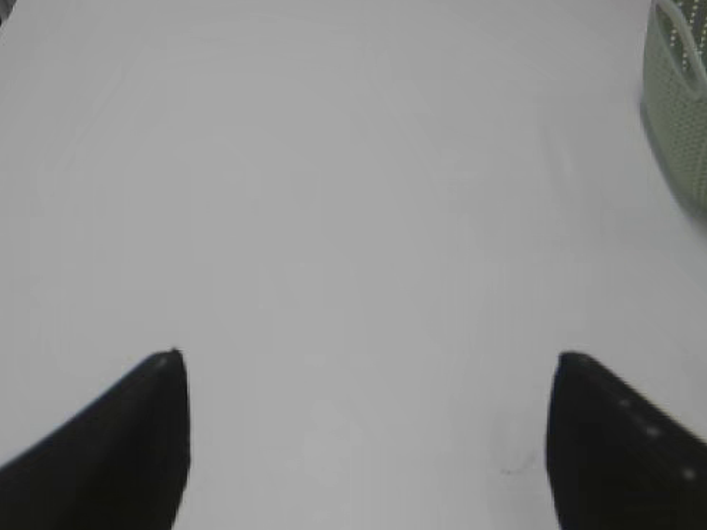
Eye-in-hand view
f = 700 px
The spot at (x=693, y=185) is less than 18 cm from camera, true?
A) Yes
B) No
B
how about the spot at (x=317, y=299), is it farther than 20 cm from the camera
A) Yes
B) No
A
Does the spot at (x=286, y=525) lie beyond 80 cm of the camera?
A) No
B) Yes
A
